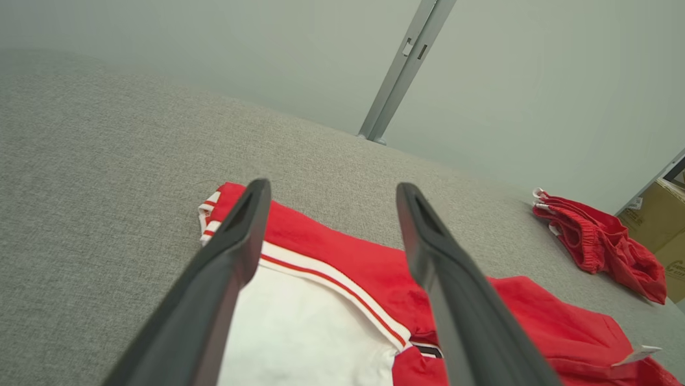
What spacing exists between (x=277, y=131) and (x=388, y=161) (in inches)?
6.04

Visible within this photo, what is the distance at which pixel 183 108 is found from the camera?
341mm

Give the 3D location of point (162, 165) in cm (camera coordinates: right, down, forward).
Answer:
(-15.4, -2.3, 26.2)

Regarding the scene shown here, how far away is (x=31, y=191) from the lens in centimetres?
19.8

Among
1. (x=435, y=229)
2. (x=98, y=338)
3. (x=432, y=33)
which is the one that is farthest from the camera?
(x=432, y=33)

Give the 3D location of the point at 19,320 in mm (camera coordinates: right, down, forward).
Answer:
(-166, 66, 149)

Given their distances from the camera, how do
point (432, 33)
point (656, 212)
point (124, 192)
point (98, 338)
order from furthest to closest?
point (656, 212), point (432, 33), point (124, 192), point (98, 338)

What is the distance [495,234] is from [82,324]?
0.399 m

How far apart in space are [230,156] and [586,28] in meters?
0.827

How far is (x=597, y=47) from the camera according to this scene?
2.376 ft

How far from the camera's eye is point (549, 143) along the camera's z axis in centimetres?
87.1

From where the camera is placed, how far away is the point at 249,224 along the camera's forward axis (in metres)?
0.088

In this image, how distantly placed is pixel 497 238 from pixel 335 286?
25.2 centimetres

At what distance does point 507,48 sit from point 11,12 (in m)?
0.963

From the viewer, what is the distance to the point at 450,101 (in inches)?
30.42

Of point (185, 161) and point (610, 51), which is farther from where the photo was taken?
point (610, 51)

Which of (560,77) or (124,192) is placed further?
(560,77)

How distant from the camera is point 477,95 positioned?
0.769 m

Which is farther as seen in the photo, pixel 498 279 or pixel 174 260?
pixel 498 279

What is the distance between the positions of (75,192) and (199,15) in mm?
475

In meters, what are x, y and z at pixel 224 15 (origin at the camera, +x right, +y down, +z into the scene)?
(-0.219, -0.330, 0.561)

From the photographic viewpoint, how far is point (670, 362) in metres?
0.343

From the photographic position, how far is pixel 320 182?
334 millimetres
